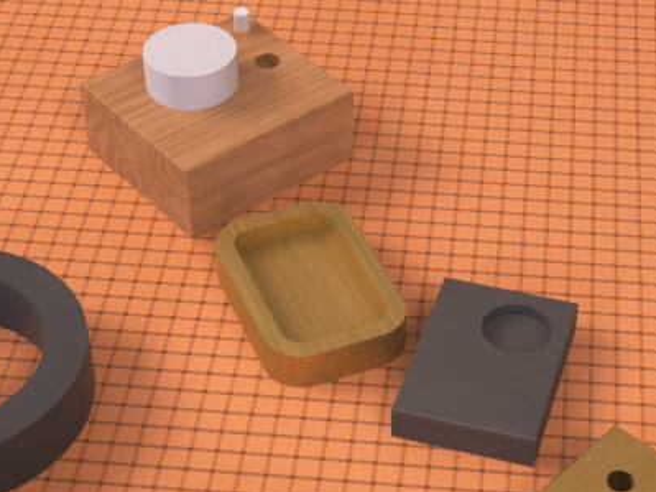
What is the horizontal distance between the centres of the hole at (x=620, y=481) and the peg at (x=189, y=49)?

around 24.9 centimeters

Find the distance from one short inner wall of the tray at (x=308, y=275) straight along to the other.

around 6.4 centimeters

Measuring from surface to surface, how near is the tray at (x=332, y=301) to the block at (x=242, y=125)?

around 1.6 centimeters

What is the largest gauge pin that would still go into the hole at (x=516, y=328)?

around 2.5 centimeters

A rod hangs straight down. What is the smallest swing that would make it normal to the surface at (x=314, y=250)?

around 0 degrees

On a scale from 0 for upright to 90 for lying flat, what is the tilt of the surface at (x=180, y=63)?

around 90 degrees

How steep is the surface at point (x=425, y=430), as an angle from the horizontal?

around 90 degrees

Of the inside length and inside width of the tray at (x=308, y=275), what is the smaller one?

around 3.9 centimeters

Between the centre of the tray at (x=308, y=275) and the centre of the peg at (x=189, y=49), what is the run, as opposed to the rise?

around 10.5 centimeters

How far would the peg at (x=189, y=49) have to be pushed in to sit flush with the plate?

around 1.6 centimeters

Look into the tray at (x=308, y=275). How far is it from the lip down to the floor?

around 0.8 centimeters

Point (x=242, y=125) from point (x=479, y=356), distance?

around 13.9 centimeters

